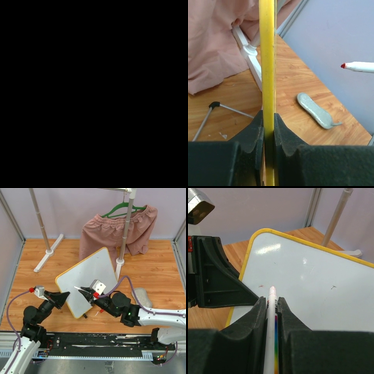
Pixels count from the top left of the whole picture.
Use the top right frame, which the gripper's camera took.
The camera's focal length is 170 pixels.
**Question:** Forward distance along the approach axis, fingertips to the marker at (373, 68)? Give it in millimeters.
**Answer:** Looks like 23 mm.

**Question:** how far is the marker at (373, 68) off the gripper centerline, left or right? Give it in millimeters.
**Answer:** About 85 mm right.

